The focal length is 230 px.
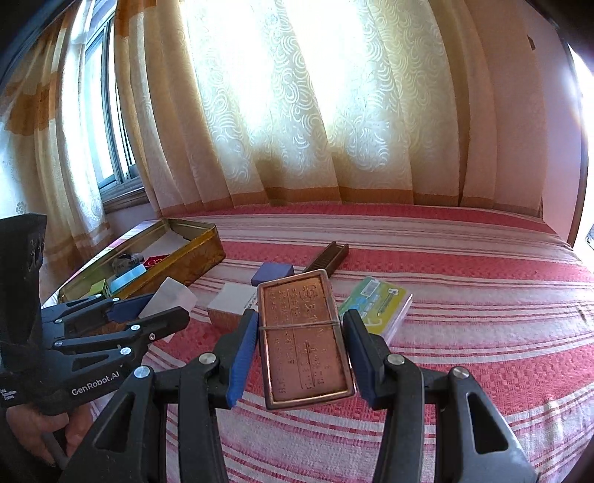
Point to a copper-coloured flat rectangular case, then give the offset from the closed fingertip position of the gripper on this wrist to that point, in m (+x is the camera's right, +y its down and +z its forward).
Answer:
(306, 338), offset (0.002, 0.004, -0.023)

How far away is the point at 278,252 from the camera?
0.33 m

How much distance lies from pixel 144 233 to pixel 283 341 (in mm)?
419

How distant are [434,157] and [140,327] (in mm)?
493

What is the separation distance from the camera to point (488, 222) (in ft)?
1.05

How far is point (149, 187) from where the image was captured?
577 mm

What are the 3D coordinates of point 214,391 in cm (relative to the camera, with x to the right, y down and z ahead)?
(-2.9, 4.6, 6.4)

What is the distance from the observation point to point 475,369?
0.13m

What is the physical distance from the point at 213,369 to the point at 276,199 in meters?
0.48

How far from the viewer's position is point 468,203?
0.37 meters

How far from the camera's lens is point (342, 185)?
17.92 inches

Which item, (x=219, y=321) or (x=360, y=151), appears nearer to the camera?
(x=219, y=321)

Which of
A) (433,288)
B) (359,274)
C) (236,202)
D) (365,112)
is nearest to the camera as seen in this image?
(433,288)

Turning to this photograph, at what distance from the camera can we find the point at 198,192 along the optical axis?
21.23 inches

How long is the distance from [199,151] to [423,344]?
1.823ft

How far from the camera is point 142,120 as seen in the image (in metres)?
0.42

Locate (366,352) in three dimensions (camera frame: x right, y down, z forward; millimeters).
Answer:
(27, 38, 82)

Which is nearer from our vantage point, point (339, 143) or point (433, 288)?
point (433, 288)
